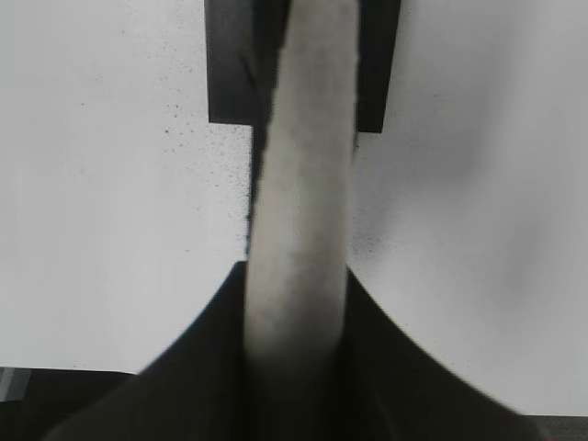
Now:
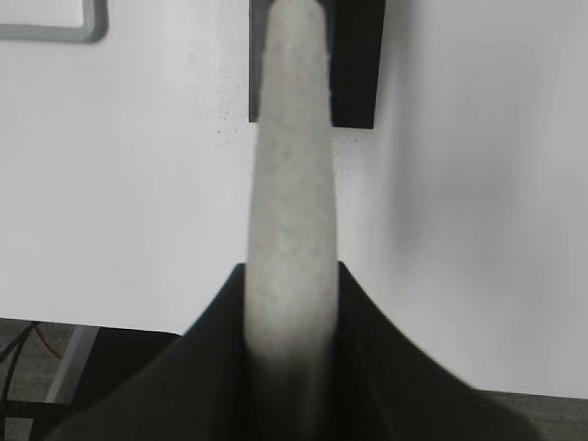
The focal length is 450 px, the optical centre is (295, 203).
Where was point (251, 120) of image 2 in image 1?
[211, 119]
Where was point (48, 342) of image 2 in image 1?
hidden
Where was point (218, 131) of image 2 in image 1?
[166, 132]
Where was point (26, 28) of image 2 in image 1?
out of view
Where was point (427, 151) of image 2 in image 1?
[447, 160]
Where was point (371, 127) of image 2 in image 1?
[380, 131]
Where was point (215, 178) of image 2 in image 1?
[166, 192]
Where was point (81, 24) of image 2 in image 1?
out of view
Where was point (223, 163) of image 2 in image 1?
[176, 172]
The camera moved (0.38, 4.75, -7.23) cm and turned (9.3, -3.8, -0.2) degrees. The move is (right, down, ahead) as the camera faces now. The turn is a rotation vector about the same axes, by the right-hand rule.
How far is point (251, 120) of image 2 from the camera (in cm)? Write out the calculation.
Same point in image 1: (211, 119)
Lens distortion: small
With the camera's turn undone = (211, 119) rotated by (-9.3, 3.8, 0.2) degrees = (243, 193)
Shift in y = 193 − 120 = 73 px
Pixels from centre = 193 − 203 = -10 px
Depth = (focal length × move down − pixels from centre × move ahead) ÷ shift = (450 × 4.75 − (-10) × (-7.23)) ÷ 73 = (2137.5 − 72.3) ÷ 73 = 2065.2 ÷ 73 = 28.3 cm
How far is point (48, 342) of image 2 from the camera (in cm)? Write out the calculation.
Same point in image 1: hidden, so can't triangulate
Depth ≈ 128.3 cm
